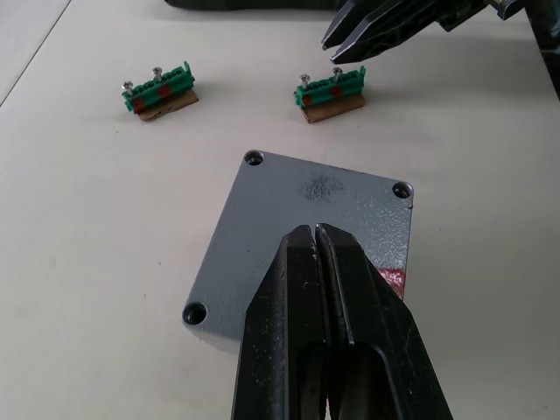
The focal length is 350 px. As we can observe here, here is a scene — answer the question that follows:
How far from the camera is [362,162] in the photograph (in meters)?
0.21

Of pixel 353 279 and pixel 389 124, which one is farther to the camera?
pixel 389 124

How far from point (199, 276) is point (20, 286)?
0.400 ft

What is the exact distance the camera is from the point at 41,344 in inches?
6.40

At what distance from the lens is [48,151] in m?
0.22

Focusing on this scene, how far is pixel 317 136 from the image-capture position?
225 millimetres

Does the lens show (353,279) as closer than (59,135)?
Yes

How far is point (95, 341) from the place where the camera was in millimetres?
163

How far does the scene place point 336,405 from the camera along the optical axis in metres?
0.06

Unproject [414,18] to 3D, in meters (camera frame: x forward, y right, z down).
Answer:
(0.181, 0.071, -0.101)

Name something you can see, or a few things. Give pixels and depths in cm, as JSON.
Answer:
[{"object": "lid", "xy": [289, 201], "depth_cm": 13.4}]

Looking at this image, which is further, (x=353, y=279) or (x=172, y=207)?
(x=172, y=207)

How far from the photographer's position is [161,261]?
183mm

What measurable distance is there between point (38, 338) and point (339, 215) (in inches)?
6.09

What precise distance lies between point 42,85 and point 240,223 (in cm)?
22.0

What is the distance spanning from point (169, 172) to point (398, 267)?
0.487ft

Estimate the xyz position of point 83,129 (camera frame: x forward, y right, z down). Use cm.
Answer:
(22.7, -13.1, -5.3)

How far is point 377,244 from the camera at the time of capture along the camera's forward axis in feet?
0.41
